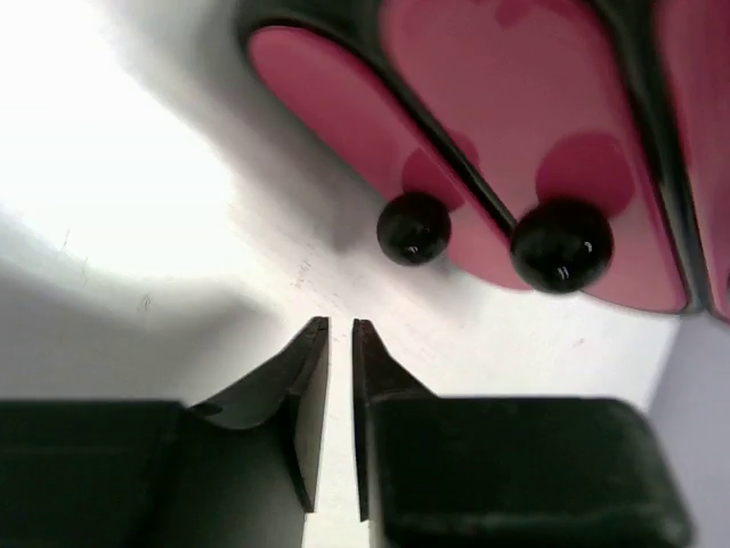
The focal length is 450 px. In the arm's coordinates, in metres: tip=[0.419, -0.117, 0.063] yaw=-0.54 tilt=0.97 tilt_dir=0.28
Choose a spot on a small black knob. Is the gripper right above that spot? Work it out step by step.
Small black knob: pixel (561, 248)
Going straight down, the gripper lands at: (260, 299)
Gap right in the image ~ 0.036 m
Gap up in the image ~ 0.030 m
Image right, in the arm's axes = (cos(yaw), sin(yaw)) = (cos(-0.54), sin(-0.54)) = (0.858, -0.514)
Image up, in the arm's axes = (-sin(yaw), cos(yaw)) = (0.514, 0.858)
Move = gap right * image right + gap up * image up = 0.036 * (0.858, -0.514) + 0.030 * (0.514, 0.858) = (0.046, 0.007) m
Target = tip + move = (0.419, -0.117) + (0.046, 0.007) = (0.465, -0.110) m
Length of the move = sqrt(0.046**2 + 0.007**2) = 0.047 m
Lined up (within 0.02 m)? 0.047 >= 0.02, so no
